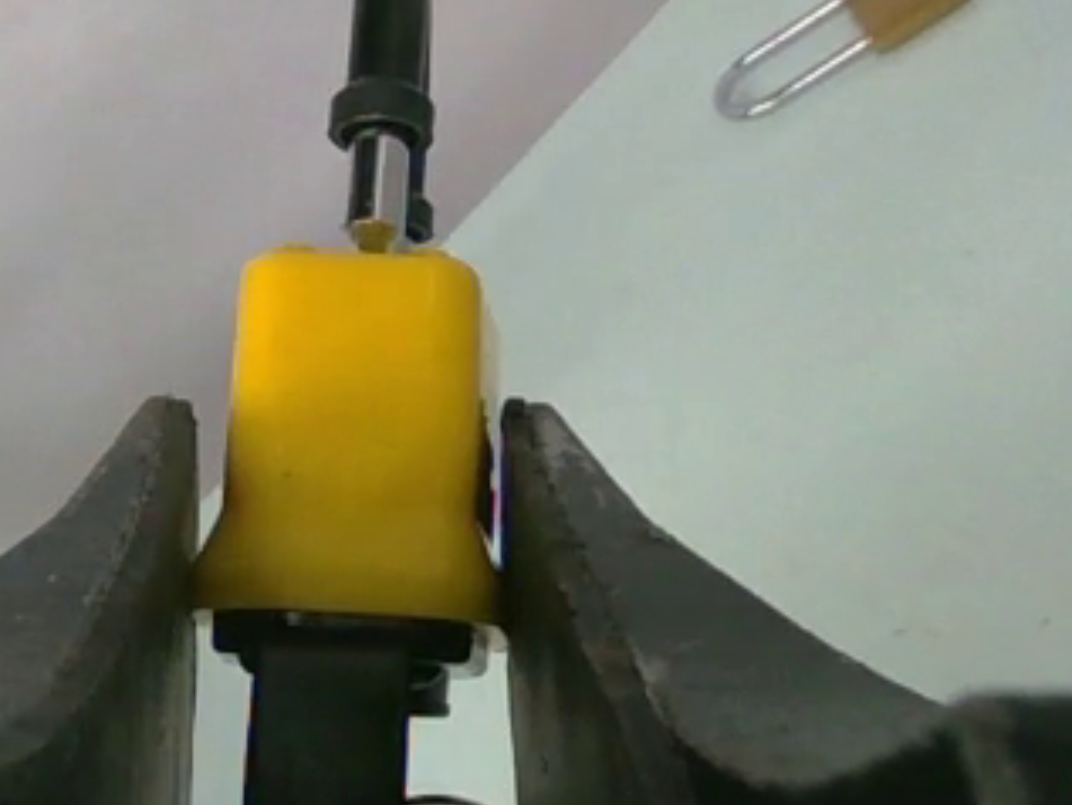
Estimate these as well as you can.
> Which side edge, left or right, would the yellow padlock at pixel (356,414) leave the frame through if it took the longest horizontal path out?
right
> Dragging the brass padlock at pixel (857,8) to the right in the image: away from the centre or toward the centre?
away from the centre
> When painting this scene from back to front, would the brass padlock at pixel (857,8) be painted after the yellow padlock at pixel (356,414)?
no
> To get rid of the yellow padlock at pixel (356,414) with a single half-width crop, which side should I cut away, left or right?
left
